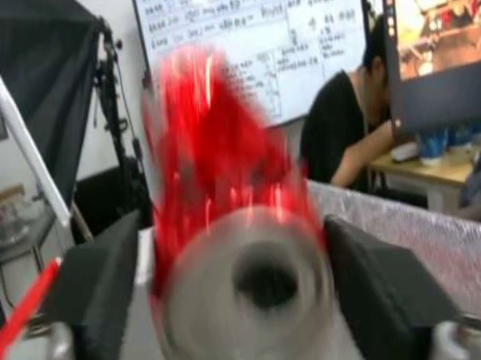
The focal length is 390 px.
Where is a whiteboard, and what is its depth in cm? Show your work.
Pixel: (275, 3)
Edges: (143, 46), (364, 20)
Size in pixels = sqrt((364 - 143)^2 + (46 - 20)^2) = 223 px
Physical size ≈ 141.8 cm
Depth = focal length * physical size / size in pixels = 390 * 141.8 / 223 = 248.0 cm
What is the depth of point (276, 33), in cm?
238.4
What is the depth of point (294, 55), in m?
2.43
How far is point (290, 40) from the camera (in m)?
2.41
